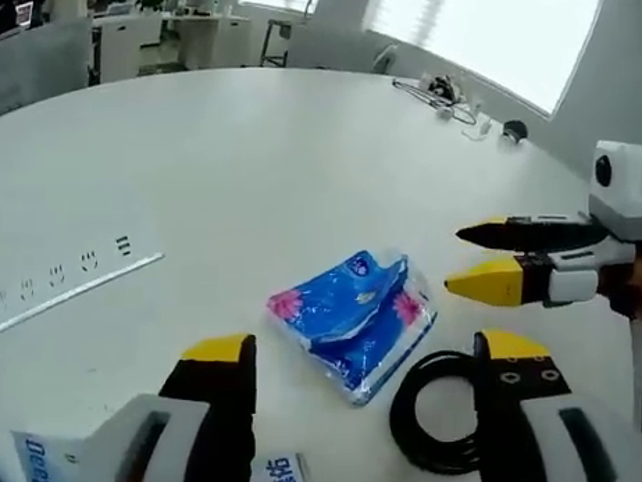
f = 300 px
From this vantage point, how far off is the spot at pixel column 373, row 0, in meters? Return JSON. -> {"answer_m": 1.84}
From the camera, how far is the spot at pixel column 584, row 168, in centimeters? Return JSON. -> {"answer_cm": 127}
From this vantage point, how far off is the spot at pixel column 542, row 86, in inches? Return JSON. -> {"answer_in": 52}
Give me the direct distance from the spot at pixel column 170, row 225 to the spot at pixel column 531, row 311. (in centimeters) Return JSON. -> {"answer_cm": 44}
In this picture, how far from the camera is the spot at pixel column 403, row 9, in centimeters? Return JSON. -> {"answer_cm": 174}
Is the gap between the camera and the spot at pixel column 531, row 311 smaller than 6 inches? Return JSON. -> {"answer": false}
